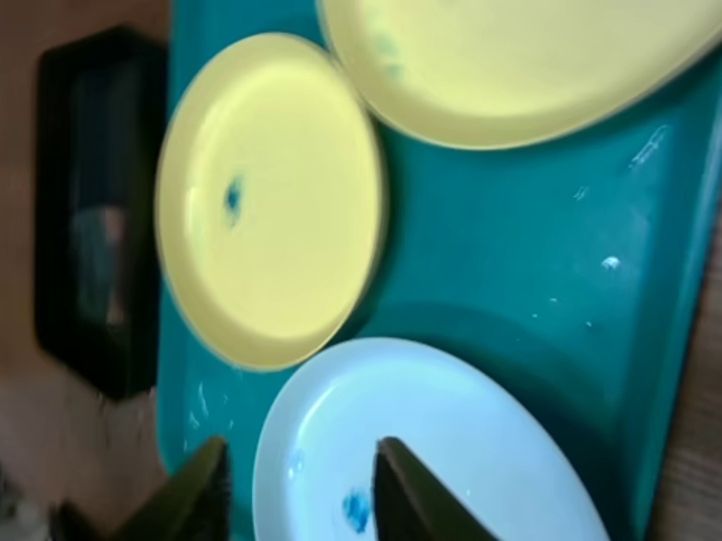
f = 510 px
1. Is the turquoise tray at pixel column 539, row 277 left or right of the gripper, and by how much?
Right: 10 centimeters
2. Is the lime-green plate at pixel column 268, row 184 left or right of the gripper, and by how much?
Left: 2 centimeters
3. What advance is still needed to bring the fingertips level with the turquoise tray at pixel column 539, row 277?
Approximately 11 centimeters
